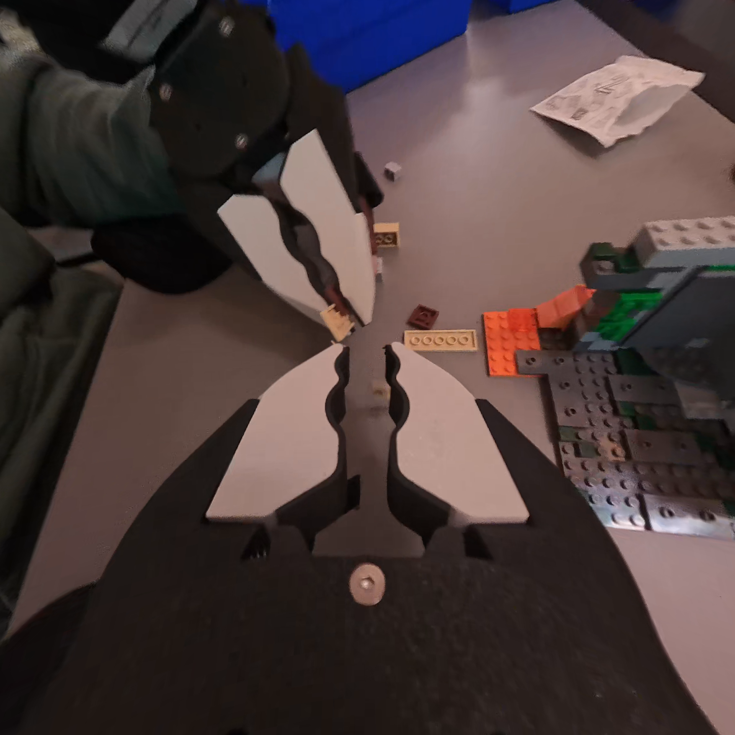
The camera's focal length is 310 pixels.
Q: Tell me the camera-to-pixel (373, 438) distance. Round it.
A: 19 cm.
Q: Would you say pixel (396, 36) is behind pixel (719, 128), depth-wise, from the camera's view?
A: Yes.
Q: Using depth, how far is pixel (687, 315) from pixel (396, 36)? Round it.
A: 45 cm.
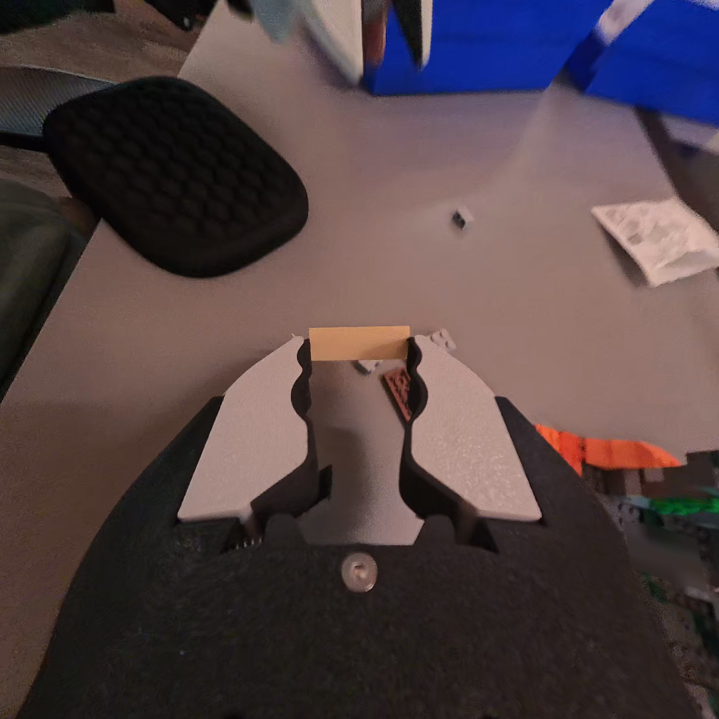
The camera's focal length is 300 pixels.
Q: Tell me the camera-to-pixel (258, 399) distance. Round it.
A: 9 cm.
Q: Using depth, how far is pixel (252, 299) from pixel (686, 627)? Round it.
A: 32 cm.
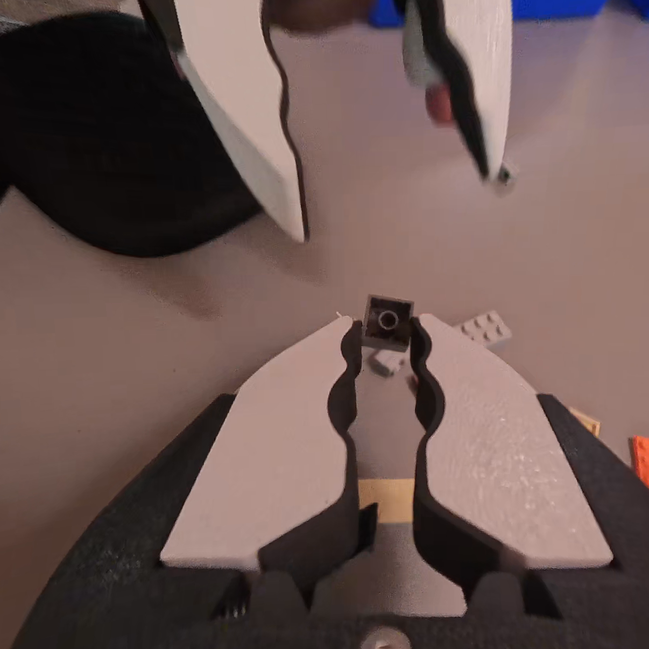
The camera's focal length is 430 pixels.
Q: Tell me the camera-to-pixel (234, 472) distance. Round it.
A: 8 cm.
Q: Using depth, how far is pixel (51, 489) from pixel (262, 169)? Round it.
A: 13 cm.
